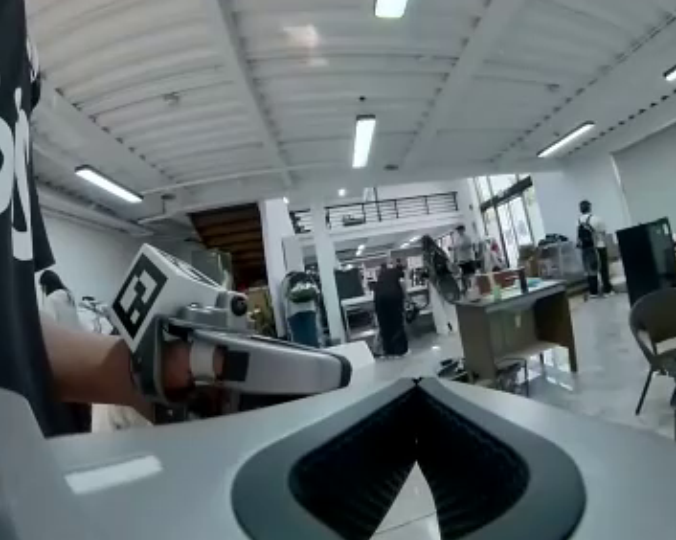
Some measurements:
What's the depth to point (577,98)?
233.5 cm
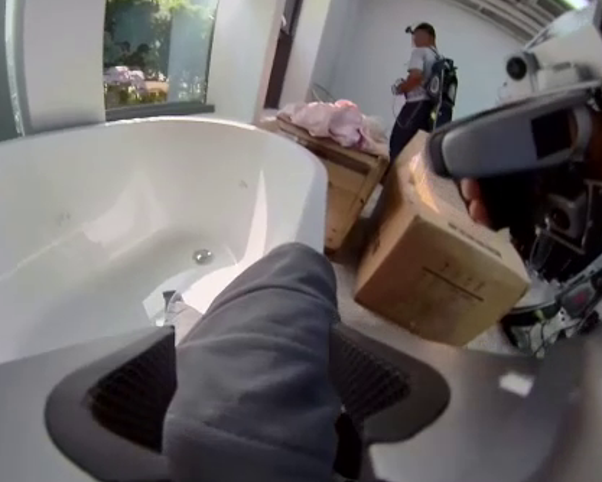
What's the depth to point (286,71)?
150.4 cm
